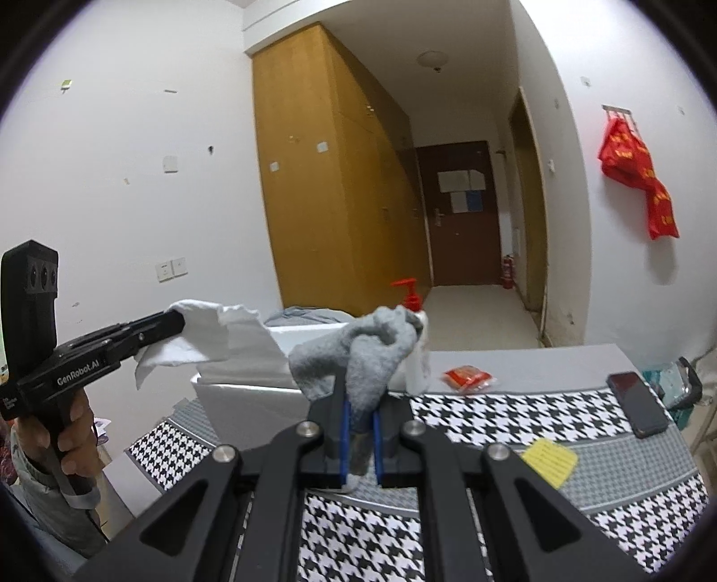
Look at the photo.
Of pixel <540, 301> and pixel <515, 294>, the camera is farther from pixel <515, 294>.
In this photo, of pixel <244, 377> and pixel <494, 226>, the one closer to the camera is pixel <244, 377>.
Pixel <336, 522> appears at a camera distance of 0.23m.
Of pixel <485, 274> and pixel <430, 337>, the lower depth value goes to pixel <430, 337>.
